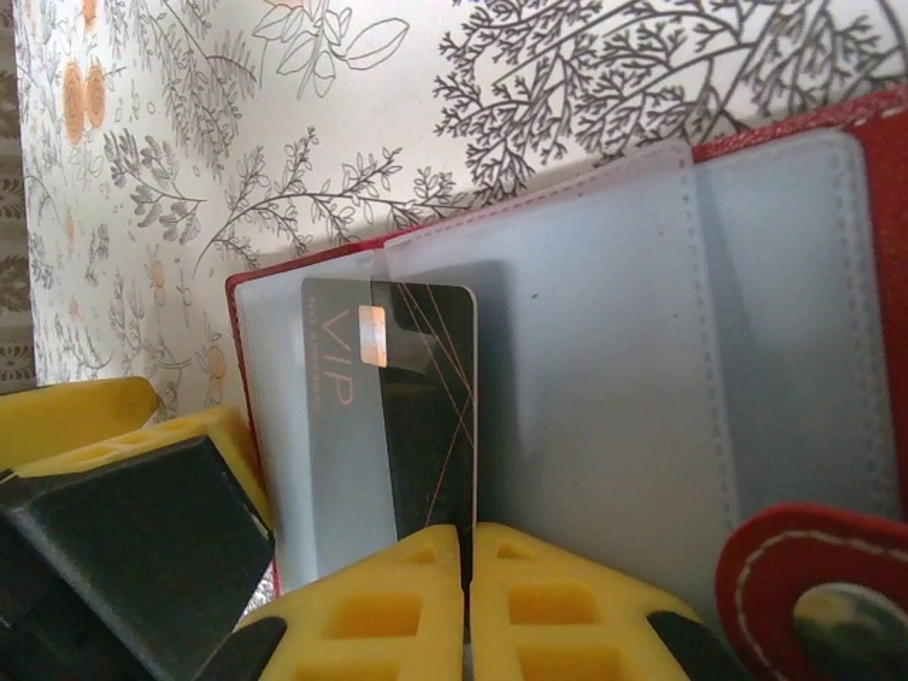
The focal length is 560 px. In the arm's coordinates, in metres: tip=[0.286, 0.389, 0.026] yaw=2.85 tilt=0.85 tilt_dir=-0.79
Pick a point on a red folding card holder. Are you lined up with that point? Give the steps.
Red folding card holder: at (610, 369)
Spot straight below the gripper: (499, 535)
Offset right in the picture ≈ 0.023 m
Offset up in the picture ≈ 0.032 m
Picture right, in the arm's axes = (cos(yaw), sin(yaw)) = (cos(2.85), sin(2.85)) = (-0.958, 0.287)
Picture up, in the arm's axes = (-sin(yaw), cos(yaw)) = (-0.287, -0.958)
Move = offset right · picture right + offset up · picture up = 0.023 · (-0.958, 0.287) + 0.032 · (-0.287, -0.958) = (-0.031, -0.024) m
Target = tip + move = (0.286, 0.389) + (-0.031, -0.024) = (0.255, 0.365) m
Distance to move = √((-0.031)² + (-0.024)²) = 0.039 m
Lined up (within 0.02 m)? 0.039 ≥ 0.02, so no
